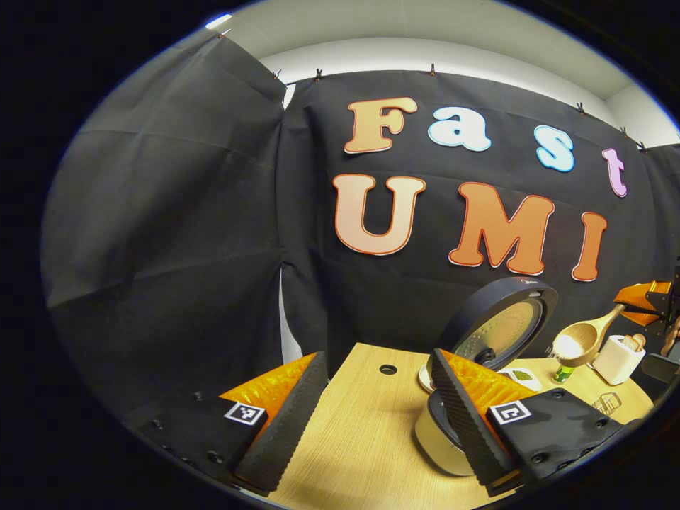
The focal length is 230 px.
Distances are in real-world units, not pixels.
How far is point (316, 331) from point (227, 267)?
1.916ft

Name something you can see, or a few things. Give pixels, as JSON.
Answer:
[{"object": "cream rice cooker", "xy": [443, 442]}]

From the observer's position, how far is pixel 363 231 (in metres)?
0.81

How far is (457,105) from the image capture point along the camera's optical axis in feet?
1.93

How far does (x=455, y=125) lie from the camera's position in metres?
0.60

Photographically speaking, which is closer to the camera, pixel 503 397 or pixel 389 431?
pixel 503 397

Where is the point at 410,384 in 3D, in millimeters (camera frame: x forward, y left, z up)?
(545, -192, -437)

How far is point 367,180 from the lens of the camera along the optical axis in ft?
2.53

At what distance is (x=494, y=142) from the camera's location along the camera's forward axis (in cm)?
55.3

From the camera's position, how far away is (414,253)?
0.74 metres

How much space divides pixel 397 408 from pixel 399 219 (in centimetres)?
65.7

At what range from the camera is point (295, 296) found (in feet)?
3.30

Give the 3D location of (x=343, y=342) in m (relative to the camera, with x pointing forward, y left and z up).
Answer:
(1.013, -0.003, -0.474)

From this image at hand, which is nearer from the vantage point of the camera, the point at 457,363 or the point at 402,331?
the point at 457,363

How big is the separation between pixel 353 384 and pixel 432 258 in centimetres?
52.0

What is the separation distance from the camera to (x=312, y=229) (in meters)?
0.96

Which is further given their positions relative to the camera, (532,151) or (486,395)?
(532,151)

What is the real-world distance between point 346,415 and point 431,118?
1077 mm
